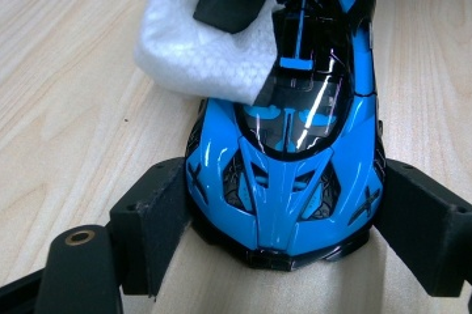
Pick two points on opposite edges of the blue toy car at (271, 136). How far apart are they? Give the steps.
Actual size ~ 5.9 cm
Opposite edges: (189, 142), (380, 129)
Size in pixels = sqrt((380 - 189)**2 + (142 - 129)**2) = 191 px
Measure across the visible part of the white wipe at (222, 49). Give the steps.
Actual size ~ 4.5 cm
Opposite edges: (138, 45), (275, 53)
Size in pixels = sqrt((275 - 138)**2 + (53 - 45)**2) = 137 px
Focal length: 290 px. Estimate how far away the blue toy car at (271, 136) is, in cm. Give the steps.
Distance = focal length * actual size / size in pixels = 290 * 5.9 / 191 = 9.0 cm
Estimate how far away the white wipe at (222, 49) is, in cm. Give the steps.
Distance = focal length * actual size / size in pixels = 290 * 4.5 / 137 = 9.5 cm
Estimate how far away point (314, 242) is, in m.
0.079
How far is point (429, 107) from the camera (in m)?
0.132
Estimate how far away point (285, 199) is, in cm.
8.1
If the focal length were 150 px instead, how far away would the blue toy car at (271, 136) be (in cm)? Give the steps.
Distance = focal length * actual size / size in pixels = 150 * 5.9 / 191 = 4.6 cm
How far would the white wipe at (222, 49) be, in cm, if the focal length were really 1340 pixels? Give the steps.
Distance = focal length * actual size / size in pixels = 1340 * 4.5 / 137 = 44.0 cm
